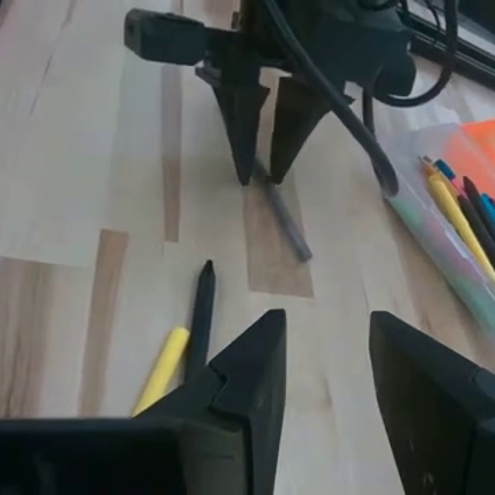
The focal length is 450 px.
Prompt: Figure out the distance from the fingertips to the yellow-and-black pen seen at x=173, y=358.
Response: 0.135 m

